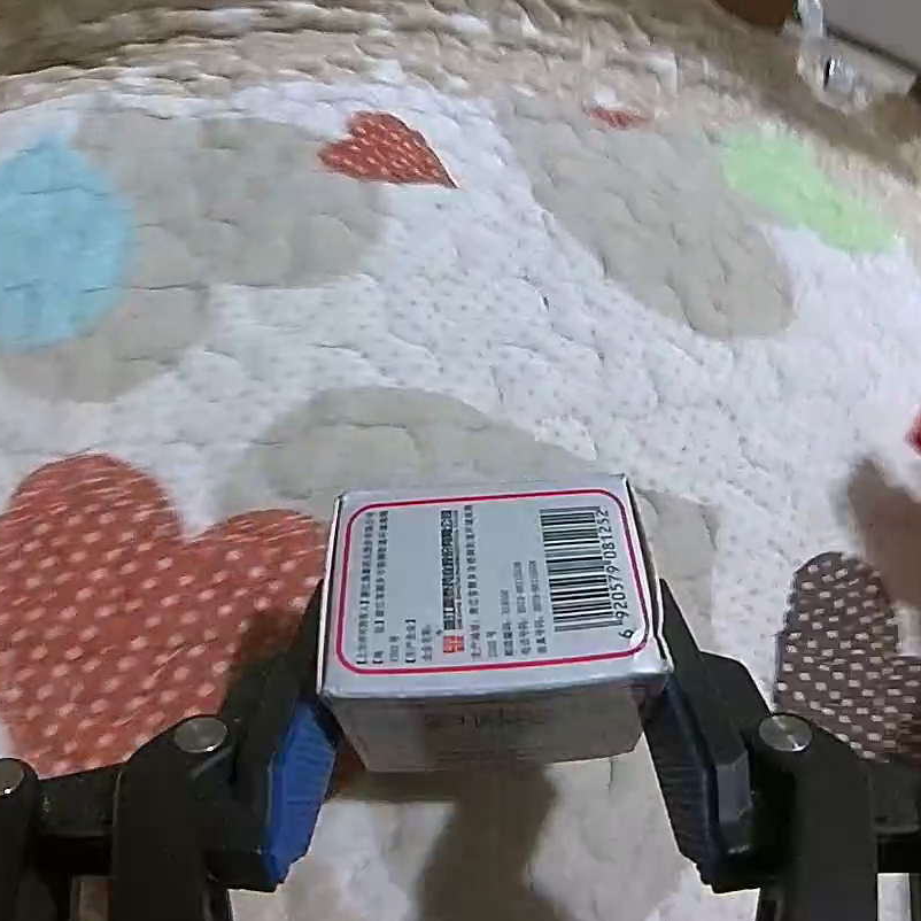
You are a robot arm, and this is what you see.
Edge to edge, how wide is the small white box, in inches? Answer: 1.8
Range to the small white box, in inches? Answer: 3.6
